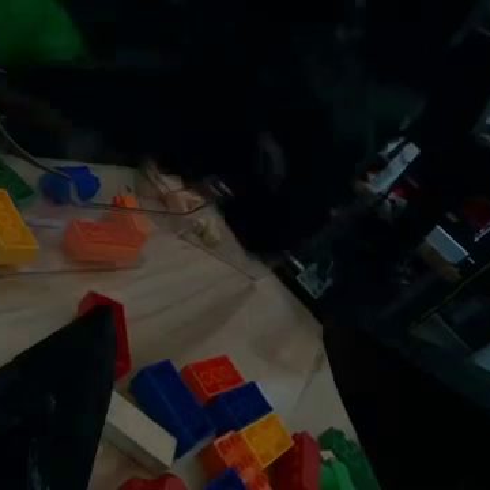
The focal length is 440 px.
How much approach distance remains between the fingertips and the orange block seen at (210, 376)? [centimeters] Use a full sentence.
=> Moving straight along its axis, the tool tip reaches the level of the orange block seen at (210, 376) after 22.1 cm.
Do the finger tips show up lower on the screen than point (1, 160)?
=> Yes.
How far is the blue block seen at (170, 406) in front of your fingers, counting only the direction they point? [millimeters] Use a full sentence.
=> The approach-axis offset between the TCP and the blue block seen at (170, 406) is 167 mm.
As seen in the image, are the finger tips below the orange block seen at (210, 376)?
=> No.
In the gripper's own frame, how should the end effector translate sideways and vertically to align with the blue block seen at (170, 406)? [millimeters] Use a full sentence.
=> To center the blue block seen at (170, 406) on the tool axis, the gripper moves 20 mm left and 162 mm down.
